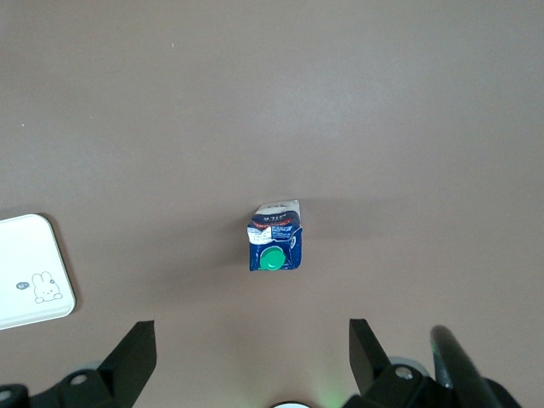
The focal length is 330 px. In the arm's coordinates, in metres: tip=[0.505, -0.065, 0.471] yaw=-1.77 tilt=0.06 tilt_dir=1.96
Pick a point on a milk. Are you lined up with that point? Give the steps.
Milk: at (274, 239)
Going straight down, the gripper lands at: (278, 199)
Error right in the image ≈ 0.000 m
Error up in the image ≈ -0.027 m
Image right, in the arm's axes = (cos(yaw), sin(yaw)) = (cos(-1.77), sin(-1.77)) = (-0.198, -0.980)
Image up, in the arm's axes = (-sin(yaw), cos(yaw)) = (0.980, -0.198)
Move = error right · image right + error up · image up = 0.000 · (-0.198, -0.980) + (-0.027) · (0.980, -0.198) = (-0.026, 0.005) m
Goal = tip + move = (0.505, -0.065) + (-0.026, 0.005) = (0.479, -0.060) m
Distance to move = √((-0.026)² + 0.005²) = 0.026 m
Lined up (within 0.02 m)? 0.026 ≥ 0.02, so no
